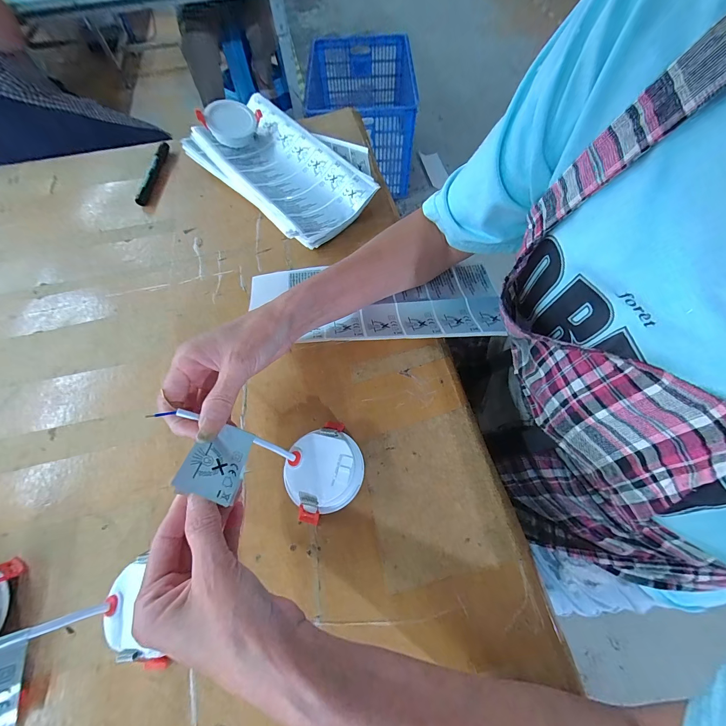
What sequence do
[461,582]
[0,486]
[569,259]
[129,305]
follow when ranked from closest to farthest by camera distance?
[569,259] → [461,582] → [0,486] → [129,305]

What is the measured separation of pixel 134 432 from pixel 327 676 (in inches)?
11.10

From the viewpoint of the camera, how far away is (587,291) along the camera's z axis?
220 millimetres

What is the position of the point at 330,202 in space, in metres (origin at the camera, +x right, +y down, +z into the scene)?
(-0.044, -0.218, 0.425)

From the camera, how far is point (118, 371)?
0.350 m

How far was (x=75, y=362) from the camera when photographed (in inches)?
14.05

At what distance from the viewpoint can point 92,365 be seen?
35.4 centimetres

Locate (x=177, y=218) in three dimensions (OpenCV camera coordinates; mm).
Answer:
(-272, -212, 461)

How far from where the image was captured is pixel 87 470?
304 millimetres

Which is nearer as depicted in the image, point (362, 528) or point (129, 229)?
point (362, 528)

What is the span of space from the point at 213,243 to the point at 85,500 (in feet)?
1.087

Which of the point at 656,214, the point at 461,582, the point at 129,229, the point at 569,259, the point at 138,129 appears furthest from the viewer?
the point at 138,129

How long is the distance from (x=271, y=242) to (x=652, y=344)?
0.417 metres

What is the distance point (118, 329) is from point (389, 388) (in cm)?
33.2

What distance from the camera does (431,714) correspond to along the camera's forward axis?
0.539 ft

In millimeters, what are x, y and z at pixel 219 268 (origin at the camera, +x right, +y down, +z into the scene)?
(-190, -124, 413)

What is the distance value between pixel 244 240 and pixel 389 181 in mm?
1397

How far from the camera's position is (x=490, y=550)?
0.260 m

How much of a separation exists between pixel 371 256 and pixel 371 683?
31.9 cm

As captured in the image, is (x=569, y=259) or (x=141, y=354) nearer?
(x=569, y=259)

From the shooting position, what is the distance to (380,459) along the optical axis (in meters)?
0.297

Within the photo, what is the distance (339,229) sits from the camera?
42.2cm
